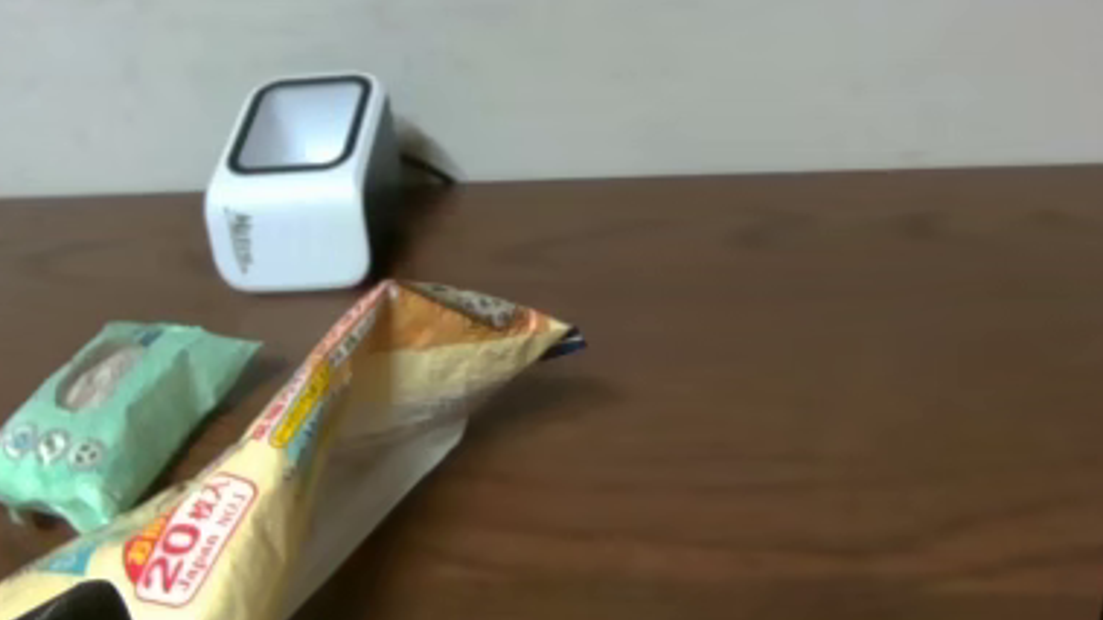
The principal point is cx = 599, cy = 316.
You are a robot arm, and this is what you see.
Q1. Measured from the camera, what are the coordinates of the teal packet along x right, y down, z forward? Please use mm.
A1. [-199, 53, 357]

